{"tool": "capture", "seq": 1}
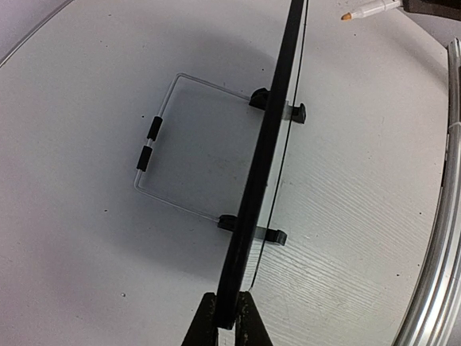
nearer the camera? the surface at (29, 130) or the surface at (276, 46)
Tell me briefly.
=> It's the surface at (29, 130).
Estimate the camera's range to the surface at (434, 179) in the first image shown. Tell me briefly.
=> Somewhere near 355 millimeters.
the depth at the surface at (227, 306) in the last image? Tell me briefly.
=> 78 millimeters.
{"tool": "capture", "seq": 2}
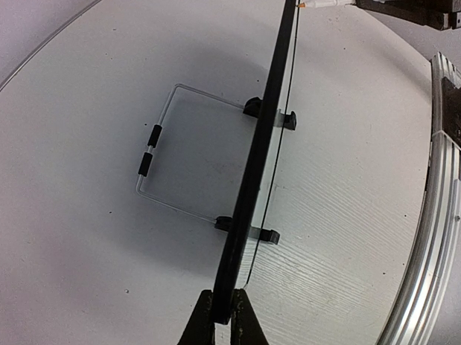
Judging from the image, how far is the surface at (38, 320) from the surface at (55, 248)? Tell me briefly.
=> approx 101 millimeters
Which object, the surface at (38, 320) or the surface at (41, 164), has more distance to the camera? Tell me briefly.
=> The surface at (41, 164).
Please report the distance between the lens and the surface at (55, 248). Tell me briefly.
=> Roughly 244 millimeters.
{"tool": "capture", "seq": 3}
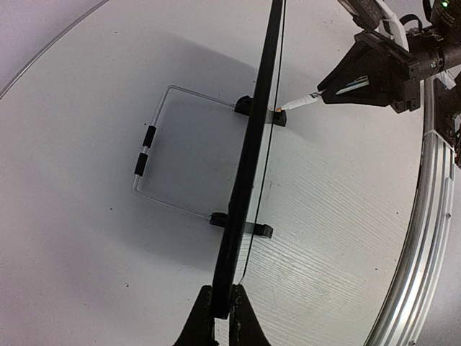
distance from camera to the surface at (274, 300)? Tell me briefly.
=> It's 265 millimeters away.
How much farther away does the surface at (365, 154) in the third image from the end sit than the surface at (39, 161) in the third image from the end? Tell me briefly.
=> About 68 millimeters further away.
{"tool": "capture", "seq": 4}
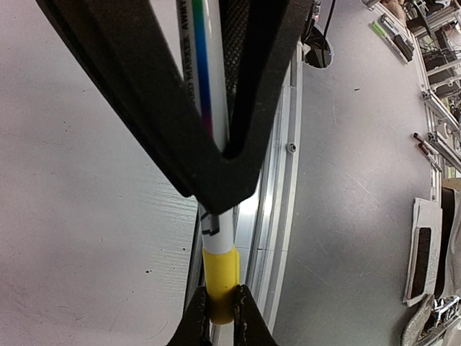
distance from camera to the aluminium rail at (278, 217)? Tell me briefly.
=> It's about 274 millimeters away.
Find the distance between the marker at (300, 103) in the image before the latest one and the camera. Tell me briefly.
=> I'd say 265 millimeters.
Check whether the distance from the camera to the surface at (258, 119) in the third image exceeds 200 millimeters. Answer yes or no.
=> No.
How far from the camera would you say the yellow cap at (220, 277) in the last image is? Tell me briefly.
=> 80 millimeters from the camera.
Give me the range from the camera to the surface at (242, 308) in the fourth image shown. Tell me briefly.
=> Looks like 73 millimeters.
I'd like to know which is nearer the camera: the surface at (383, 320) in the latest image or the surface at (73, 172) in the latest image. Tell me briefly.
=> I'd say the surface at (73, 172) in the latest image.
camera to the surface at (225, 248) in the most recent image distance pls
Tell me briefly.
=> Around 76 millimeters.
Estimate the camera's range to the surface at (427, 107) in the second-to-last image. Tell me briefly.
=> Its depth is about 422 millimeters.
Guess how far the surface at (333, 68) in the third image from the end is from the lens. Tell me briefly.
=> Somewhere near 402 millimeters.
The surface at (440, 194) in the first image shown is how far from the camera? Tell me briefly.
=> It's 348 millimeters away.
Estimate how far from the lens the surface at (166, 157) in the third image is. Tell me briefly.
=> The camera is 303 millimeters from the surface at (166, 157) in the third image.
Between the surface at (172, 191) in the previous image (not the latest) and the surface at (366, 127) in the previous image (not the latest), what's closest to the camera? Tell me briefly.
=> Closer: the surface at (172, 191) in the previous image (not the latest)
